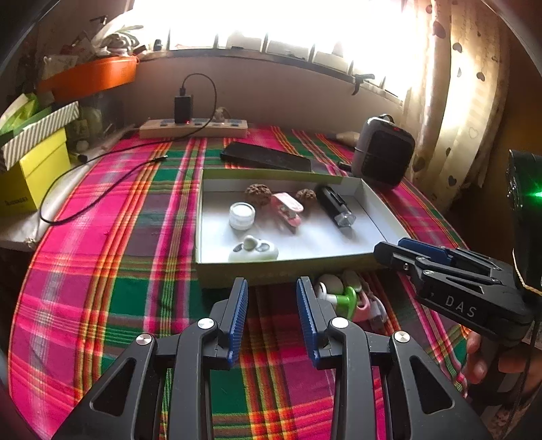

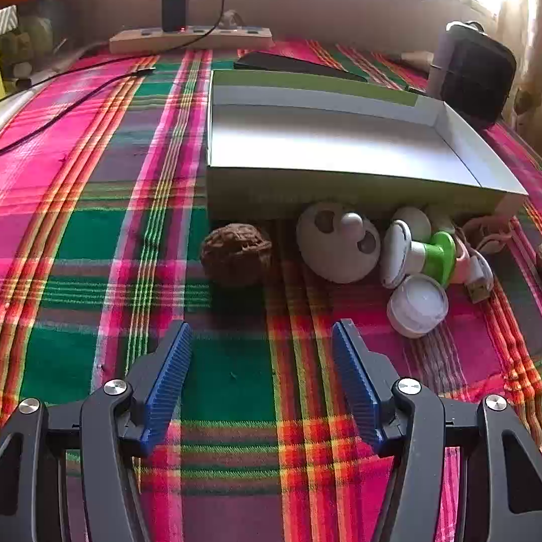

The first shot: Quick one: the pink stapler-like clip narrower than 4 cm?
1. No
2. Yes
2. Yes
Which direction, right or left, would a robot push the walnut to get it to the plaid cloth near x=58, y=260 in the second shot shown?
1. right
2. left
2. left
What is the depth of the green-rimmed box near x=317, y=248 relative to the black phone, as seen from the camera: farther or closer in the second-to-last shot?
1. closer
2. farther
1. closer
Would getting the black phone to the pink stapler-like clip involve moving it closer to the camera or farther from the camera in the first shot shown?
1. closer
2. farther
1. closer
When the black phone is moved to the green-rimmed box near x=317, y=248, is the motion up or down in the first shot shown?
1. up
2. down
2. down
